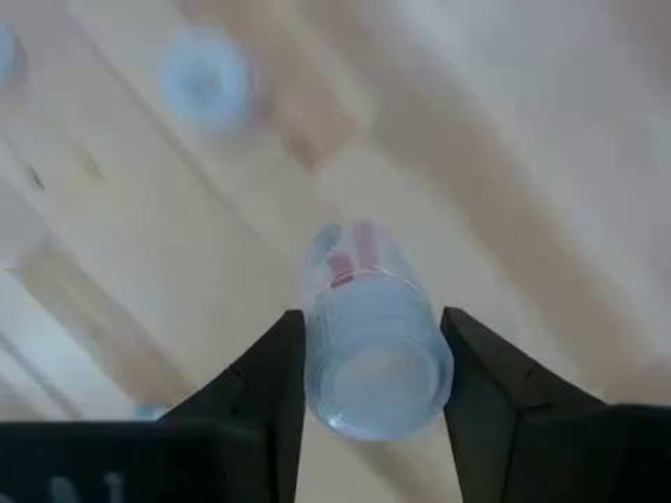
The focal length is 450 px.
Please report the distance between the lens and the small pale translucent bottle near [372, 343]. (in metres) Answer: 0.081 metres
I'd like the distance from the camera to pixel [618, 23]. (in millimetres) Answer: 208 millimetres
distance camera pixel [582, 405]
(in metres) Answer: 0.064 metres
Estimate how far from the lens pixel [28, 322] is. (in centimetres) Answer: 26.6 centimetres
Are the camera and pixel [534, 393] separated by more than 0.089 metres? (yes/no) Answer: no
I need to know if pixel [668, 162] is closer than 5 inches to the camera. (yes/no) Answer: no
